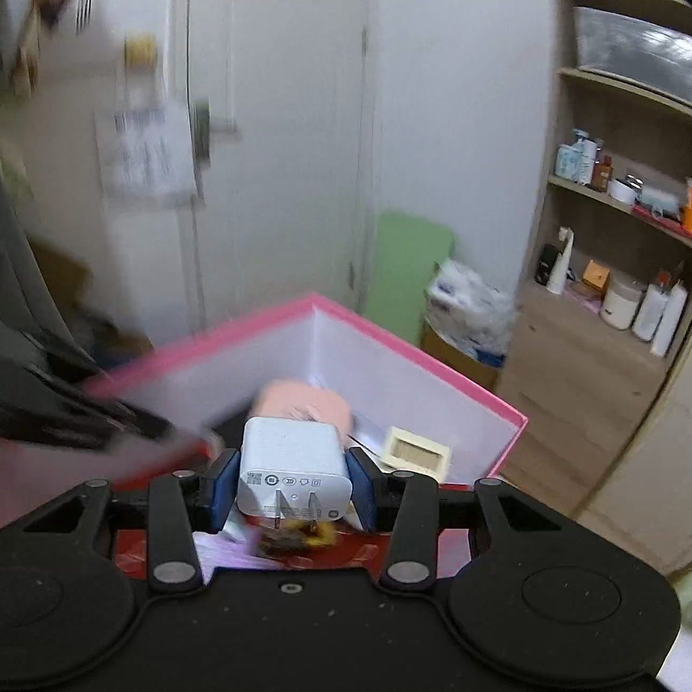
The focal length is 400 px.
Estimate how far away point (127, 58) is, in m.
0.798
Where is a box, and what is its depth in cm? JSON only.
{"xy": [195, 380], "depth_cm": 29.1}
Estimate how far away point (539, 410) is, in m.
1.002
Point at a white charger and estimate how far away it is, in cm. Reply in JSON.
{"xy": [293, 474], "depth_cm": 11.8}
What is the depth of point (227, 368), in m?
0.307
